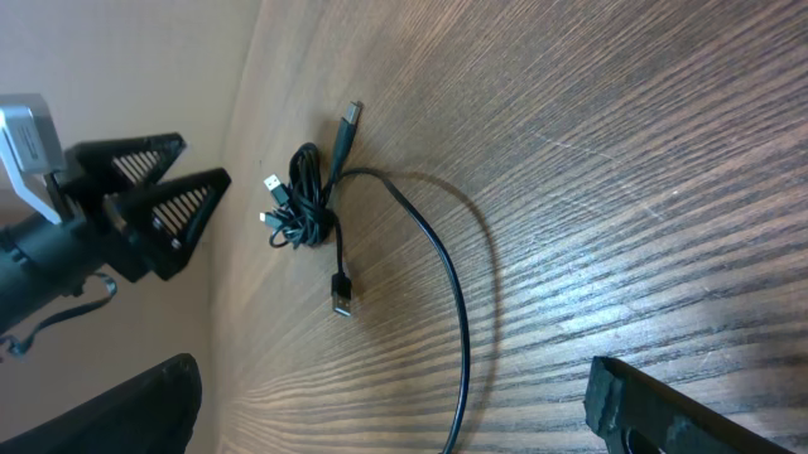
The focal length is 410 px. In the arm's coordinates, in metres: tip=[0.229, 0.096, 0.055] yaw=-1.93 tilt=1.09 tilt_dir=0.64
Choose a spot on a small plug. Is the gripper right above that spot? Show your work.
Small plug: at (341, 283)
Spot straight below the gripper: (583, 343)
Gap right in the image ~ -0.184 m
Gap up in the image ~ 0.009 m
Image right, in the arm's axes = (cos(yaw), sin(yaw)) = (cos(-1.93), sin(-1.93)) = (-0.352, -0.936)
Image up, in the arm's axes = (-sin(yaw), cos(yaw)) = (0.936, -0.352)
Move = gap right * image right + gap up * image up = -0.184 * (-0.352, -0.936) + 0.009 * (0.936, -0.352) = (0.073, 0.169) m
Goal = tip + move = (0.229, 0.096) + (0.073, 0.169) = (0.302, 0.265) m
Length of the move = sqrt(0.073**2 + 0.169**2) = 0.184 m
Lined up (within 0.02 m)? 0.184 >= 0.02, so no
